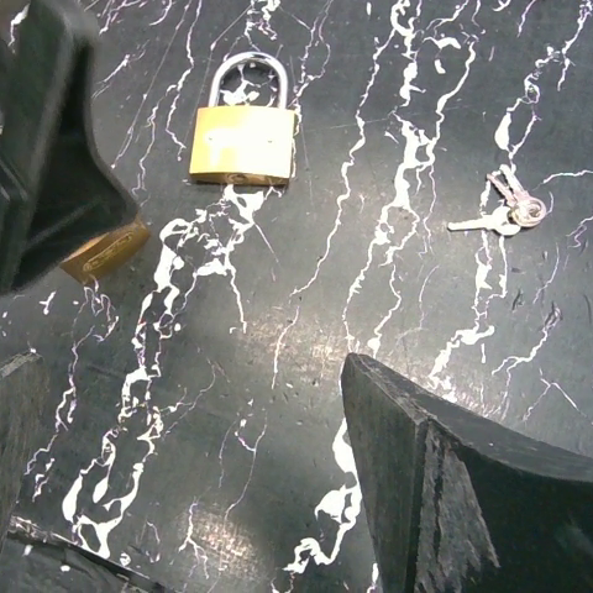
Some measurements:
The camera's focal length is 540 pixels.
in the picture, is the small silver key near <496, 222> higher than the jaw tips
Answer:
yes
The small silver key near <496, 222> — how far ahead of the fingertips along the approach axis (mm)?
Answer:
169 millimetres
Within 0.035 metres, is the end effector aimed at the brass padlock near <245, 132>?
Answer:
no
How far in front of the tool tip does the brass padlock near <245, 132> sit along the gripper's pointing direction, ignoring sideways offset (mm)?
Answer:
232 millimetres
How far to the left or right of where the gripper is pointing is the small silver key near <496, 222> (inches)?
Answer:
7.3 inches to the right
